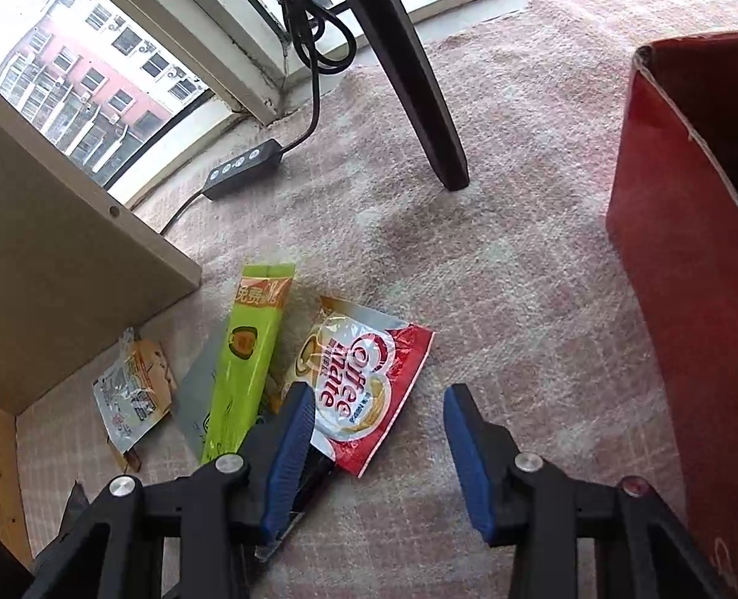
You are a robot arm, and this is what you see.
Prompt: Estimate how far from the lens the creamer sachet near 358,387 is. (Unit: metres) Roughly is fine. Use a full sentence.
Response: The estimated depth of the creamer sachet near 358,387 from the camera is 0.15m.

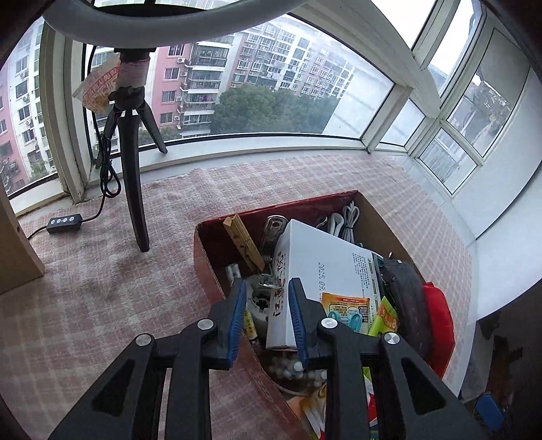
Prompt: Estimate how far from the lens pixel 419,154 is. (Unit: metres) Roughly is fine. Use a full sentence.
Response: The estimated depth of pixel 419,154 from the camera is 1.07m.

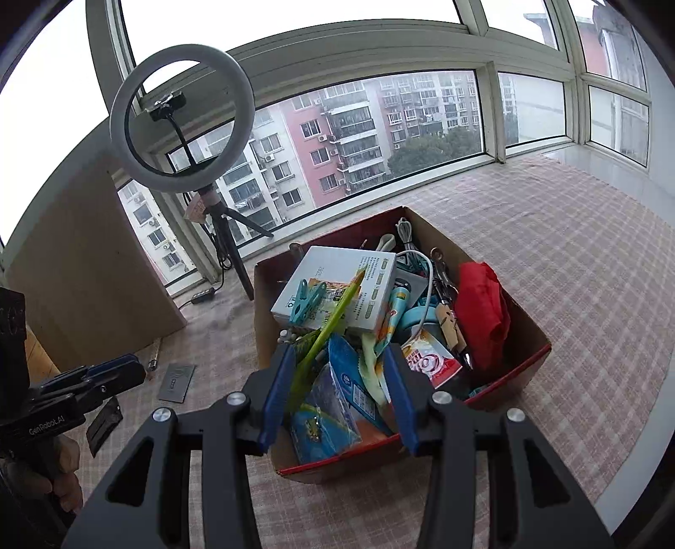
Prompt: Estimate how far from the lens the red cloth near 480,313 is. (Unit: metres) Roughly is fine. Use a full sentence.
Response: The estimated depth of the red cloth near 480,313 from the camera is 0.19m.

